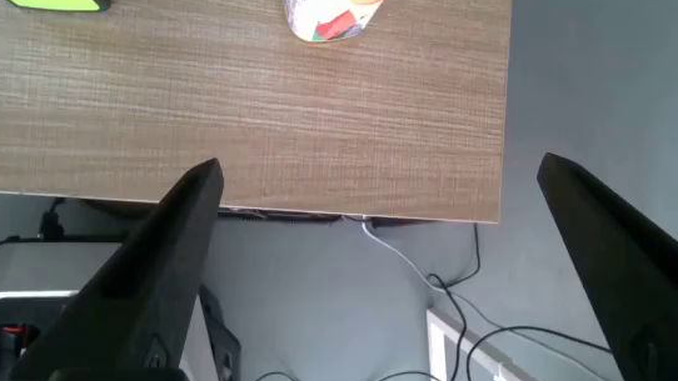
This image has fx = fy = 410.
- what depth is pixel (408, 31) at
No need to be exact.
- 0.34 m.
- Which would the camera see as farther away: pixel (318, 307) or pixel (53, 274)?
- Pixel (318, 307).
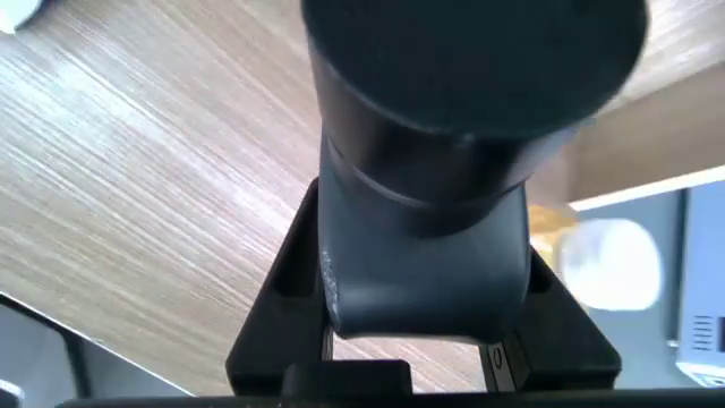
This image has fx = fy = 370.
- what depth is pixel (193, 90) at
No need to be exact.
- 0.28 m.
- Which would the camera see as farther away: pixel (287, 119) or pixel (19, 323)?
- Pixel (19, 323).
